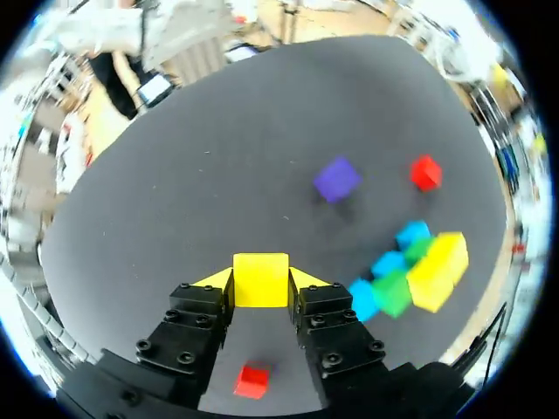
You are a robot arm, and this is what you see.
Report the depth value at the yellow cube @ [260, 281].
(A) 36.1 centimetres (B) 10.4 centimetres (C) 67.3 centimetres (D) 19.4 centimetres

(B) 10.4 centimetres

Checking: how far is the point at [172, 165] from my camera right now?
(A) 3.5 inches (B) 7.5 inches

(B) 7.5 inches

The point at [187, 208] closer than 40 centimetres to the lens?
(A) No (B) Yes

(B) Yes

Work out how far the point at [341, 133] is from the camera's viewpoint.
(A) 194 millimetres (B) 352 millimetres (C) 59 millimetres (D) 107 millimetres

(A) 194 millimetres

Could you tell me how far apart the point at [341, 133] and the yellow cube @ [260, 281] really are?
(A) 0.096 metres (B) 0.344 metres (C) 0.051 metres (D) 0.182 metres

(D) 0.182 metres

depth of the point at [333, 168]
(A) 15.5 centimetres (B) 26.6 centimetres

(A) 15.5 centimetres

